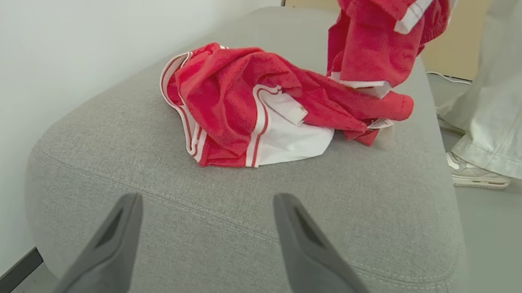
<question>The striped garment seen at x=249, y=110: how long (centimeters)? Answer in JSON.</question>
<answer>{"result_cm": 31}</answer>
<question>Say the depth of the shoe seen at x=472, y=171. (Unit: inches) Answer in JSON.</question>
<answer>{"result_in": 38}</answer>
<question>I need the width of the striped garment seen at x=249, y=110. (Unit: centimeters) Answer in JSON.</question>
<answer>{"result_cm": 11}</answer>
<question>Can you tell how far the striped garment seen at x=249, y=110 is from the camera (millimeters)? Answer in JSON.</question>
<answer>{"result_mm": 352}</answer>
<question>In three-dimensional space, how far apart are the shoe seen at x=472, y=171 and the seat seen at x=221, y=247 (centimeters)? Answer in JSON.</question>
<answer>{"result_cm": 99}</answer>
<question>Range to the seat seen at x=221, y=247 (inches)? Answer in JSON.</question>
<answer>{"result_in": 14}</answer>
